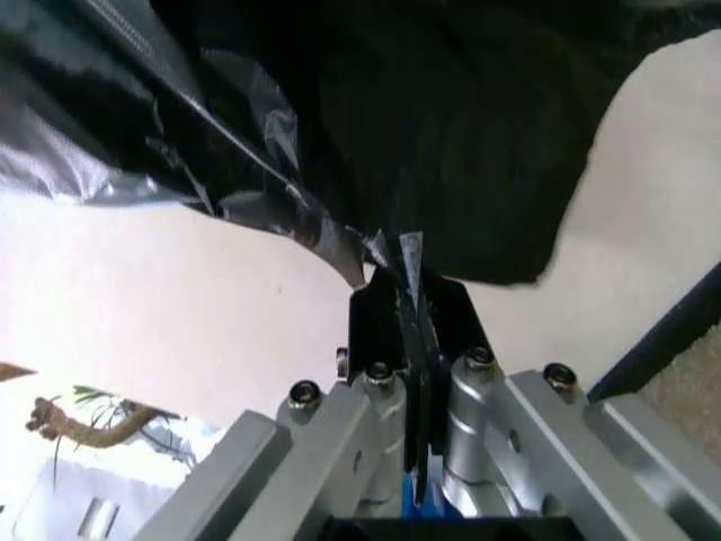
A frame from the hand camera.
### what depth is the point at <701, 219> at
36.2 cm

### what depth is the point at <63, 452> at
104.3 cm

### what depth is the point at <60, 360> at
52.8 cm

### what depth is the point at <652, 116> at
31.4 cm

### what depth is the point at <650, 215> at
36.4 cm

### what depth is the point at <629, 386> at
48.5 cm

